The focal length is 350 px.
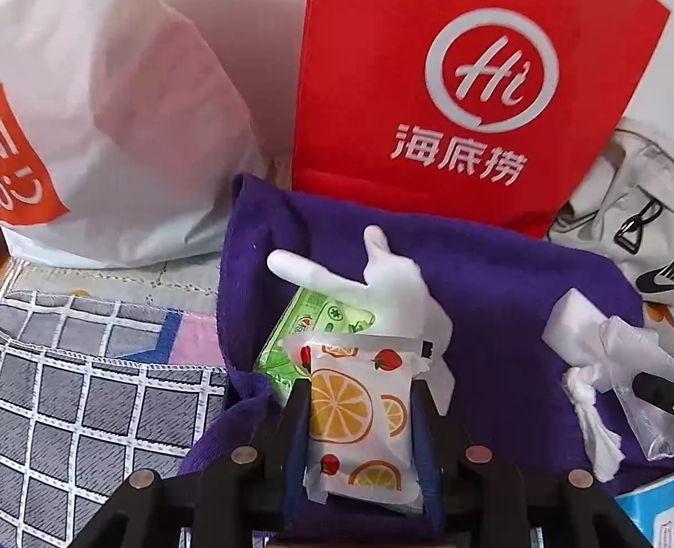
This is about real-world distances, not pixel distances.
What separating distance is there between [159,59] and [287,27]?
16.1 cm

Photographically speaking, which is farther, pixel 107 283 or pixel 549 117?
pixel 107 283

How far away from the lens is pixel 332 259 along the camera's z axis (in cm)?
25.1

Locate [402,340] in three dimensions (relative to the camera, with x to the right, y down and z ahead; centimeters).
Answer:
(2.4, 2.4, 12.4)

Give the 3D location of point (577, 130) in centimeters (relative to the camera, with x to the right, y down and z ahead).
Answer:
(16.5, -10.6, 18.4)

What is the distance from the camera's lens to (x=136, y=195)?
163 mm

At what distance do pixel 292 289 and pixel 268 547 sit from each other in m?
0.144

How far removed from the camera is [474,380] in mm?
209

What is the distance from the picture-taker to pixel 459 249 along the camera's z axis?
26.1 cm

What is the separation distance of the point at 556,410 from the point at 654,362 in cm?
8.4

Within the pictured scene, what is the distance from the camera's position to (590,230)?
0.888ft

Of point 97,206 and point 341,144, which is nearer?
point 97,206

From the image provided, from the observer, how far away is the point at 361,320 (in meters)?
0.196

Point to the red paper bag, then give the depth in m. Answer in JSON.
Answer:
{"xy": [467, 81], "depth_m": 0.172}

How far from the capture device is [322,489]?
0.095m

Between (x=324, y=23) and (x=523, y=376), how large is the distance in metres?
0.264

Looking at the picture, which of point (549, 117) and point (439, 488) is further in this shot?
point (549, 117)

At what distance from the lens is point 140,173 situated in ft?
0.499
